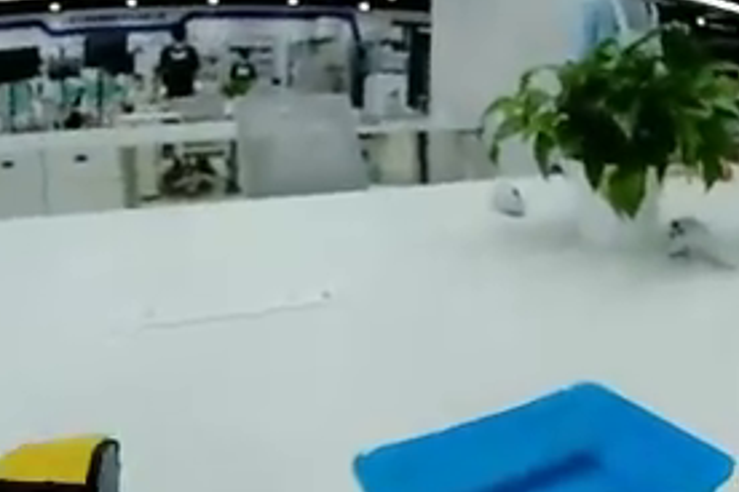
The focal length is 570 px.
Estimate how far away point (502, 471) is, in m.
0.298
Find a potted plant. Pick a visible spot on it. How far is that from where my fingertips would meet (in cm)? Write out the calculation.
Where the fingertips would meet: at (454, 438), depth ≈ 11.6 cm
Potted plant: at (635, 108), depth ≈ 69.2 cm
Forward = object depth - fingertip depth = 69.2 - 11.6 = 57.6 cm
Right of the fingertips ≈ 25.0 cm
Down from the fingertips ≈ -14.5 cm
Straight-line distance = √(forward² + right² + down²) = √(57.6² + 25.0² + (-14.5)²) = 64.4 cm
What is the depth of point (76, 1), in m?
4.520
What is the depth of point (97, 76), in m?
4.464
